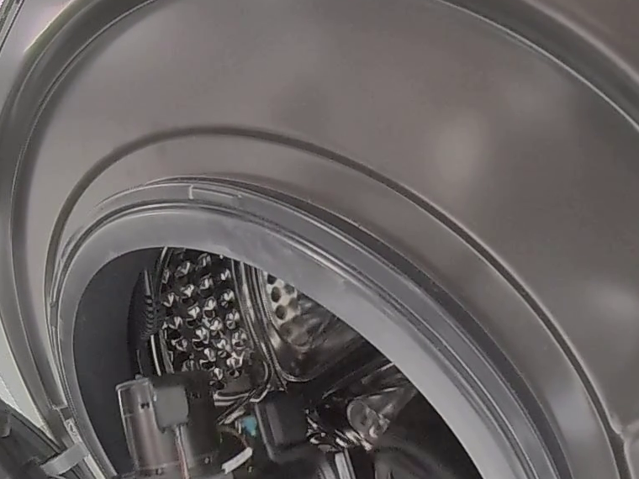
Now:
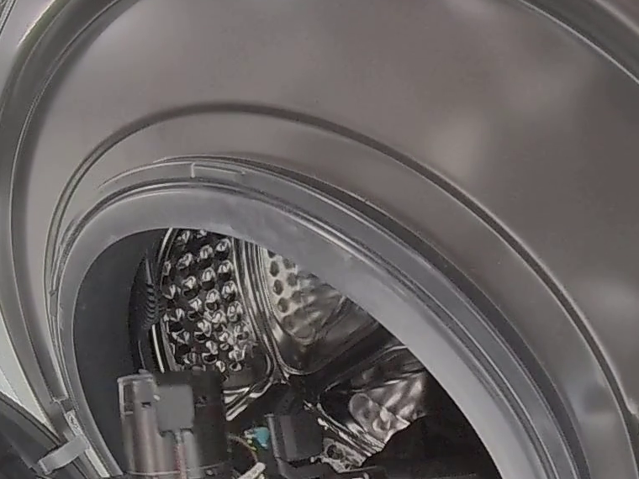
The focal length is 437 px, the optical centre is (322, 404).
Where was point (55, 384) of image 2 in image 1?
[55, 393]
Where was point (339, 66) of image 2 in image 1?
[331, 94]
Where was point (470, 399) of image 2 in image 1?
[458, 417]
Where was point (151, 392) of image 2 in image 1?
[149, 393]
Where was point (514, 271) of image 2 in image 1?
[501, 294]
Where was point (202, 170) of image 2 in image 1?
[199, 192]
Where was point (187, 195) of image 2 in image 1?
[184, 215]
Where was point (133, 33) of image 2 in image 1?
[131, 54]
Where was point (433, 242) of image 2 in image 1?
[422, 266]
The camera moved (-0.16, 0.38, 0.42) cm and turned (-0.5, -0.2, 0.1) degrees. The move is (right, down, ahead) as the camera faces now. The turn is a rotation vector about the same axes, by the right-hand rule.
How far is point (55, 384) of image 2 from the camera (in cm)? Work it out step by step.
Match in image 1: (55, 393)
Lens distortion: too large to triangulate
Depth by eye ≈ 31.4 cm
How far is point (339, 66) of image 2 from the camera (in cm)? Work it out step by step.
Match in image 1: (331, 94)
Lens distortion: too large to triangulate
Depth by eye ≈ 8.9 cm
